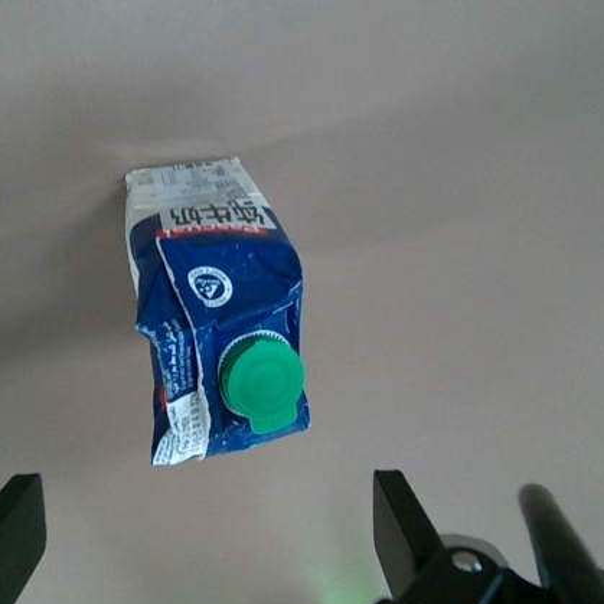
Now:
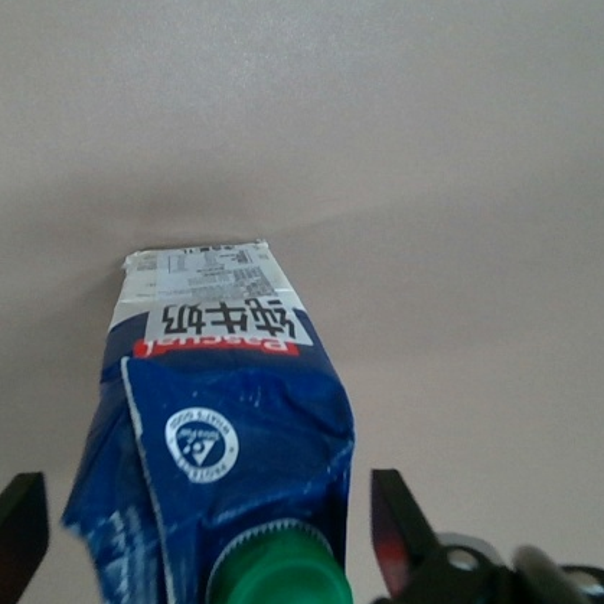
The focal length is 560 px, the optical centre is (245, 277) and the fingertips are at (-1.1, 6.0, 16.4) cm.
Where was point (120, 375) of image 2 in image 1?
[155, 249]
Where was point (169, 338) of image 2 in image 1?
[180, 227]
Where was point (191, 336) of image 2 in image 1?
[194, 226]
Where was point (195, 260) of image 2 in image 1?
[183, 174]
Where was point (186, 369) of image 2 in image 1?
[196, 244]
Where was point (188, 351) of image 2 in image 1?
[194, 234]
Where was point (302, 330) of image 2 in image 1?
[268, 220]
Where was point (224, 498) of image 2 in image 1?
[227, 314]
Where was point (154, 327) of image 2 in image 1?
[167, 222]
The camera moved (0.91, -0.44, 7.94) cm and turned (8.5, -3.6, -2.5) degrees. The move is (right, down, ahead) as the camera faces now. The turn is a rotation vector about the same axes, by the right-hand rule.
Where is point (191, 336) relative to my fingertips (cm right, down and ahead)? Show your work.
In image 1: (194, 226)
Lens distortion: small
Without the rotation = (194, 226) rotated by (-8.5, 3.6, 2.5) degrees = (230, 308)
Disparity in x = 230 - 191 = 39 px
Pixels from centre = 230 - 245 = -15 px
Depth = (focal length * move right - pixels from centre * move ahead) / disparity = (560 * 0.91 - (-15) * 7.94) / 39 = (509.6 - (-119.1)) / 39 = 628.7 / 39 = 16.1 cm
Right of the camera = (x - centre x) * depth / focal length = (191 - 245) * 16.1 / 560 = -1.6 cm
Down from the camera = (y - centre y) * depth / focal length = (336 - 277) * 16.1 / 560 = 1.7 cm
Offset = (right, down, depth) - fingertips = (-1.6, 1.7, 16.1) - (-1.1, 6.0, 16.4) = (-0.5, -4.3, -0.3) cm
Would the fingertips close on that exact spot? no
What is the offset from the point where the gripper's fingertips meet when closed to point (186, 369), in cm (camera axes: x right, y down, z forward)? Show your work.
In image 1: (196, 244)
Lens distortion: small
Without the rotation = (196, 244) rotated by (-8.5, 3.6, 2.5) degrees = (231, 326)
Disparity in x = 231 - 186 = 45 px
Pixels from centre = 231 - 245 = -14 px
Depth = (focal length * move right - pixels from centre * move ahead) / disparity = (560 * 0.91 - (-14) * 7.94) / 45 = (509.6 - (-111.16)) / 45 = 620.76 / 45 = 13.8 cm
Right of the camera = (x - centre x) * depth / focal length = (186 - 245) * 13.8 / 560 = -1.5 cm
Down from the camera = (y - centre y) * depth / focal length = (369 - 277) * 13.8 / 560 = 2.3 cm
Offset = (right, down, depth) - fingertips = (-1.5, 2.3, 13.8) - (-1.1, 6.0, 16.4) = (-0.4, -3.7, -2.6) cm
Would the fingertips close on that exact spot? no
